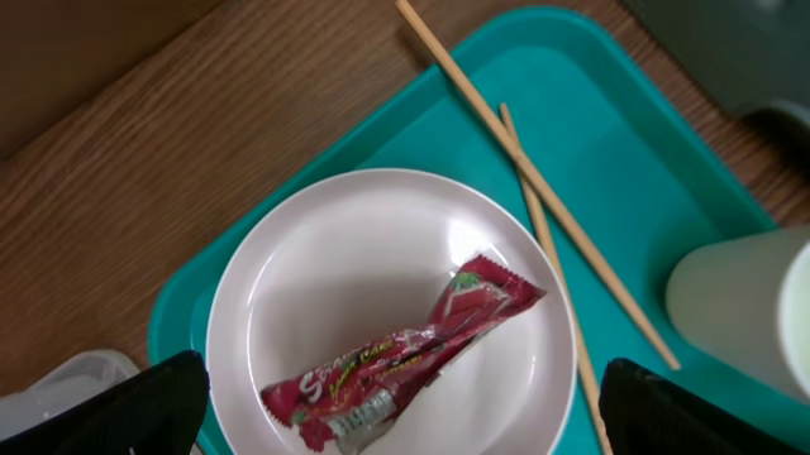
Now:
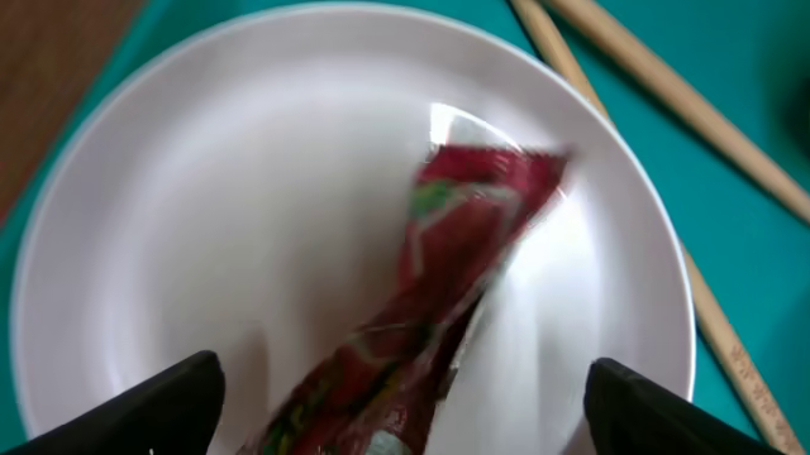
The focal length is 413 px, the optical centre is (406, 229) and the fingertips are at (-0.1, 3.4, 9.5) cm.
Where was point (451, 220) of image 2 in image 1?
[471, 296]
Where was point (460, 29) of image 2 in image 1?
[492, 203]
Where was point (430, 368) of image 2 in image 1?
[428, 367]
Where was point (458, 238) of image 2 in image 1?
[472, 306]
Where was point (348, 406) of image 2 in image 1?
[389, 362]
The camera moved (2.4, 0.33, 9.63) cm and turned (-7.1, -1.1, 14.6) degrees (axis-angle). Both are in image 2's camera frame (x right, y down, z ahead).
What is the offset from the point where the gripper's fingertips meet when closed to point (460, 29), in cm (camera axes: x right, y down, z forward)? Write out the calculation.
In image 1: (492, 203)
Lens distortion: small
With the camera's turn undone = (492, 203) rotated by (7.1, 1.1, -14.6) degrees = (486, 129)
Disparity in y = 129 - 29 = 100 px
Pixels from centre = 129 - 229 = -100 px
Depth = (focal length × move down - pixels from centre × move ahead) / disparity = (413 × 0.33 - (-100) × 9.63) / 100 = (136.29 - (-963)) / 100 = 1099.29 / 100 = 11.0 cm
Right of the camera = (x - centre x) × depth / focal length = (460 - 406) × 11.0 / 413 = 1.4 cm
Down from the camera = (y - centre y) × depth / focal length = (29 - 229) × 11.0 / 413 = -5.3 cm
Offset = (right, down, depth) - fingertips = (1.4, -5.3, 11.0) - (-0.1, 3.4, 9.5) = (1.5, -8.7, 1.5) cm
Between the fingers? no
